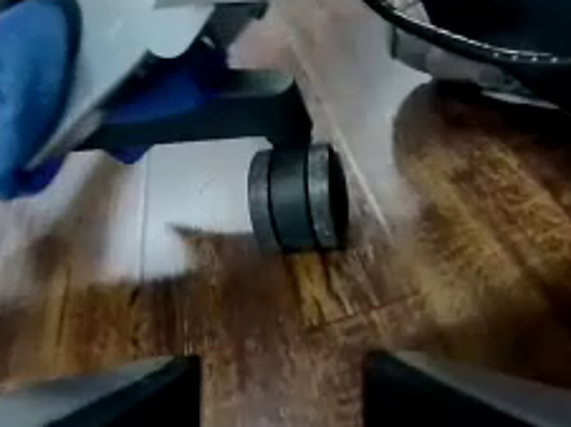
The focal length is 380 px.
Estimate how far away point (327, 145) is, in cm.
20.0
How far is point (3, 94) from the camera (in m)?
0.12
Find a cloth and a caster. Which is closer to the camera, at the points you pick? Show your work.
Cloth: pixel (11, 94), depth ≈ 11.7 cm
Caster: pixel (296, 193), depth ≈ 19.1 cm
Depths: 11.7 < 19.1
Answer: cloth
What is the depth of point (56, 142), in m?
0.15
